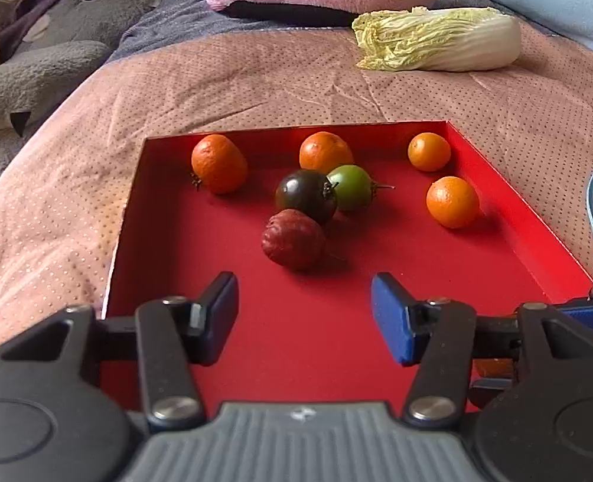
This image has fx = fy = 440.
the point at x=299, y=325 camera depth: 0.222 metres
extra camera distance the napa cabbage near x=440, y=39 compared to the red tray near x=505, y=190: 0.173 metres
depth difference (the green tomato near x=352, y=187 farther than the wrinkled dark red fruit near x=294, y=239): 0.041 metres
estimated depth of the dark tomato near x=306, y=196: 0.254 metres
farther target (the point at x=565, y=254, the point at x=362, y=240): The point at x=362, y=240
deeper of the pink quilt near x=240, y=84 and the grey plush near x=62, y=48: The grey plush
